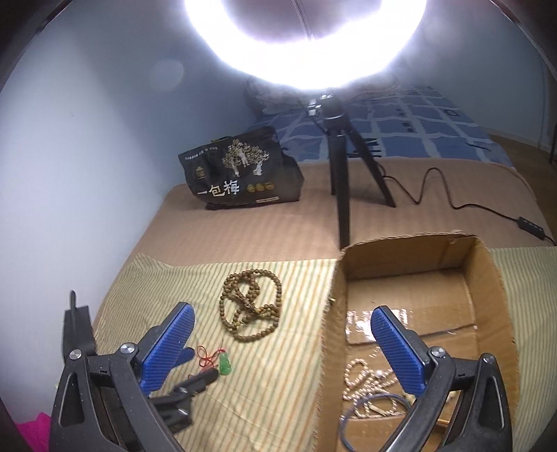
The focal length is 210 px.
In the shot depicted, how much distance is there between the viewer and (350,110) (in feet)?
2.285

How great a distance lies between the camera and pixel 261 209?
414 millimetres

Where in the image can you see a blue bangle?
[350, 412]

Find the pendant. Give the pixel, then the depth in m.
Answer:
(225, 364), 0.229 m

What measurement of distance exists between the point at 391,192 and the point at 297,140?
1.288 ft

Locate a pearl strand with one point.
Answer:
[362,381]

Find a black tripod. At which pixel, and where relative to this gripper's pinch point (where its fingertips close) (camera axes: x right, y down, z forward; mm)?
(343, 195), offset (79, -95, 130)

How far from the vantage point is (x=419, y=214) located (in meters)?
0.281

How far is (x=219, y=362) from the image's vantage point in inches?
9.24

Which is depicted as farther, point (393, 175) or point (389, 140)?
point (389, 140)

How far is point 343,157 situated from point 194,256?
315 millimetres

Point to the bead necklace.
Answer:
[250,306]

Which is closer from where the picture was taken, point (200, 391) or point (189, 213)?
point (200, 391)

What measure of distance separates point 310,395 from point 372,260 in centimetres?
15.8

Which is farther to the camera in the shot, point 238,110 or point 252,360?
point 238,110

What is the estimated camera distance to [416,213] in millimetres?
285

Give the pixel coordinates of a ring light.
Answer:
(306,38)

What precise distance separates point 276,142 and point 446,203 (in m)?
0.299

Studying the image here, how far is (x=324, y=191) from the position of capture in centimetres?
39.1

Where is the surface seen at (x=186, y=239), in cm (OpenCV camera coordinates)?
(-20.4, -0.5, 43.4)

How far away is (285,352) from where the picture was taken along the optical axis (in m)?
0.220

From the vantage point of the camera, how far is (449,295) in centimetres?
18.2

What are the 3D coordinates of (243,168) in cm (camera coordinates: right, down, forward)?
(-6.8, -13.4, 37.1)
